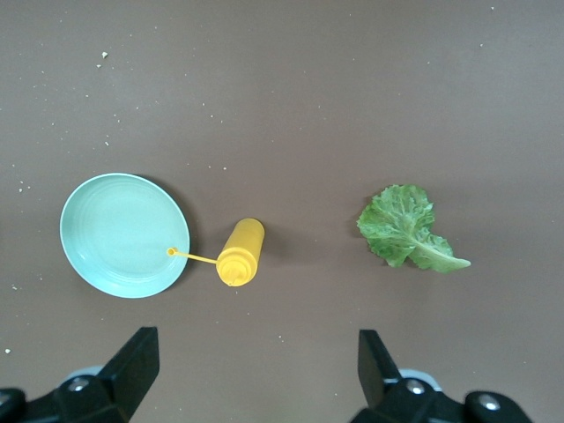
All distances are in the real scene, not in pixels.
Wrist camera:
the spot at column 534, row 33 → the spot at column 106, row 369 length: 60 cm
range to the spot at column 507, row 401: 9 cm
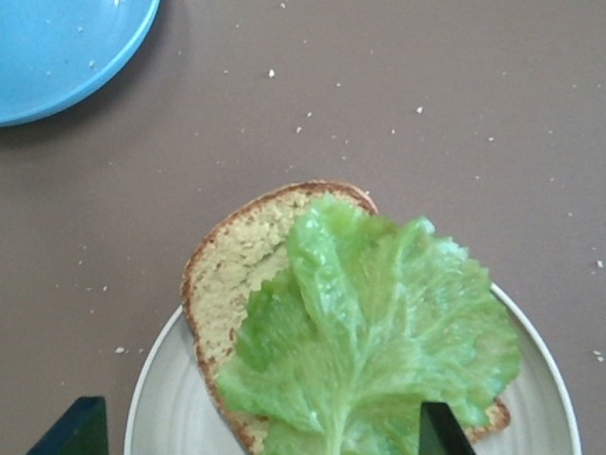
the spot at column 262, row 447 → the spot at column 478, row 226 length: 16 cm
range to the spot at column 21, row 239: 31 cm
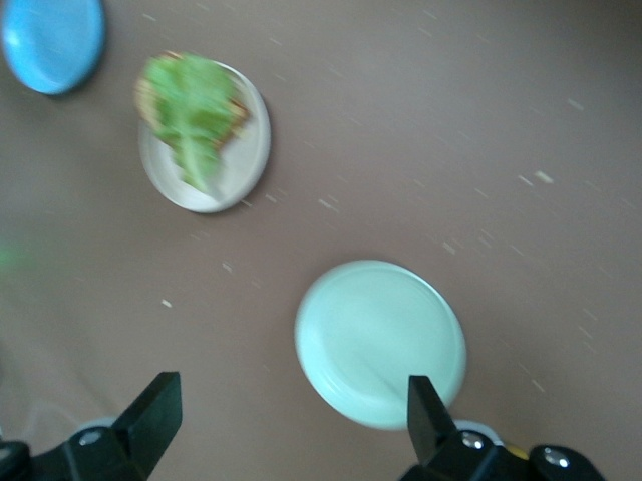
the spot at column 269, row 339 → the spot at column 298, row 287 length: 9 cm
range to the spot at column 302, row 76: 50 cm
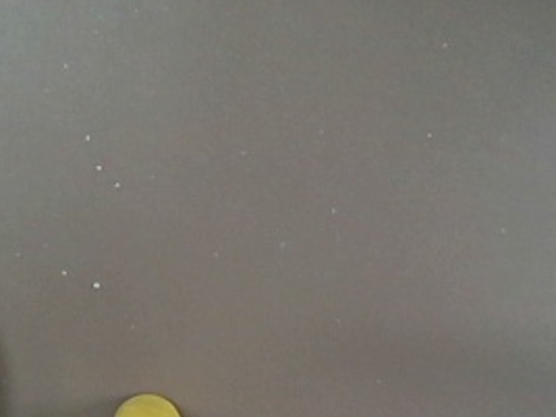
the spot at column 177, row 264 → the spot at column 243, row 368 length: 8 cm
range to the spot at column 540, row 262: 54 cm
